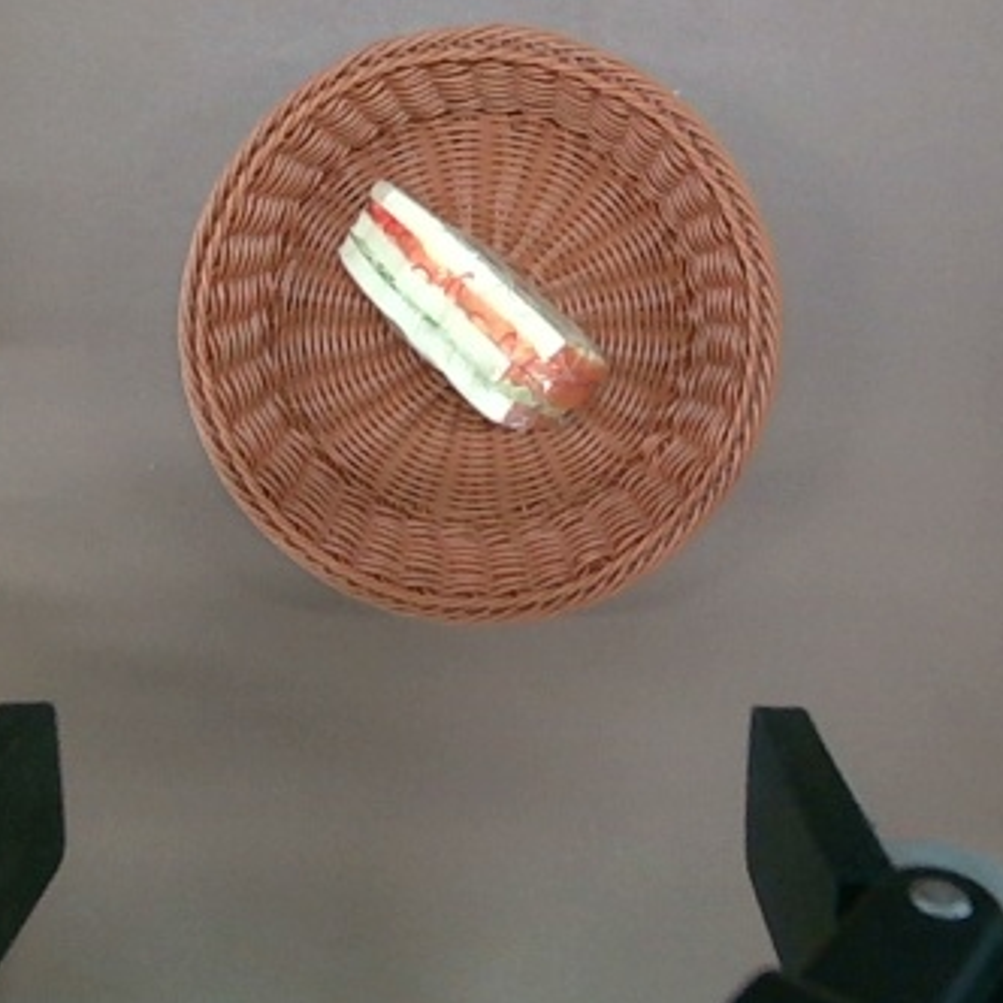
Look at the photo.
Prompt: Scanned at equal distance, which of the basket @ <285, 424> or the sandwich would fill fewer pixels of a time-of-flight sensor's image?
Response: the sandwich

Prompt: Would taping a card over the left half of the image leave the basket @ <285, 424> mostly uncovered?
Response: no

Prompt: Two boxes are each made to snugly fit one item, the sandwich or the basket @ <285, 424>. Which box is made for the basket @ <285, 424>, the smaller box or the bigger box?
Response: the bigger box

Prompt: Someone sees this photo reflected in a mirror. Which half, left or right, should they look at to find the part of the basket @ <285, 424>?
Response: right

